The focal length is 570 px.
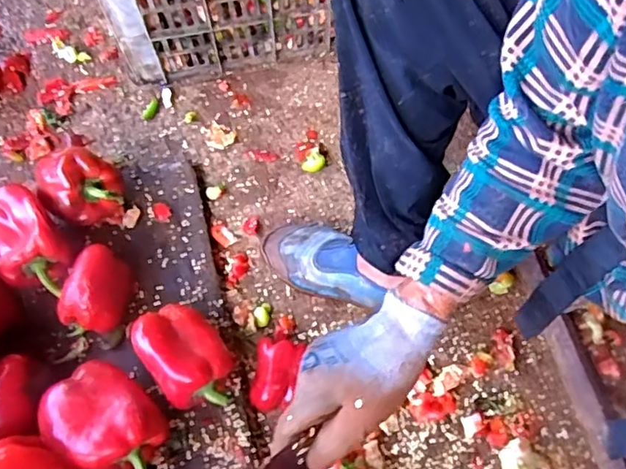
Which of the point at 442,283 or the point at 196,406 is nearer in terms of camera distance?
the point at 442,283

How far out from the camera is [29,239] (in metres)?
0.647

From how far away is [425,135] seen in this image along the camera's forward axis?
0.529 metres

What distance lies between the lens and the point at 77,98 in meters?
0.857

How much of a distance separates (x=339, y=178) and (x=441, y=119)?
27.9 centimetres

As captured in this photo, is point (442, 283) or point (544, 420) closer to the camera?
point (442, 283)

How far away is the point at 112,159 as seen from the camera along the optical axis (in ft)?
2.657

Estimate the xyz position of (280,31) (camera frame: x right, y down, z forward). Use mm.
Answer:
(-47, -293, 823)

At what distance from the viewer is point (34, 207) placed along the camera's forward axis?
26.35 inches

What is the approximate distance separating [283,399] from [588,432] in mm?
346

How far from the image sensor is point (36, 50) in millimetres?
900

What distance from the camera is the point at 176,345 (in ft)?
1.996

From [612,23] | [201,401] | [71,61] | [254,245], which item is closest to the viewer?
[612,23]

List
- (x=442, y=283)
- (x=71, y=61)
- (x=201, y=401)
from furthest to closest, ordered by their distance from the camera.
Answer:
(x=71, y=61)
(x=201, y=401)
(x=442, y=283)

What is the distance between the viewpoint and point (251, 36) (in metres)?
0.828

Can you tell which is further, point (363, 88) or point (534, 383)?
point (534, 383)

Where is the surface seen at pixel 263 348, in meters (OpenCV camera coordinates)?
(-0.057, 0.133, 0.670)

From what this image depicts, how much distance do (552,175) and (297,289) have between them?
38.7cm

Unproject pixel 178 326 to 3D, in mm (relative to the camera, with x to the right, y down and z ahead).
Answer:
(-148, 101, 638)

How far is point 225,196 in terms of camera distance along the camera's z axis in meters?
0.777

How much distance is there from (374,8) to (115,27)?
42.5 centimetres

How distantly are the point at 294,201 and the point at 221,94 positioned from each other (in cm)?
21.3

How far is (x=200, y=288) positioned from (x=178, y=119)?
26.9cm
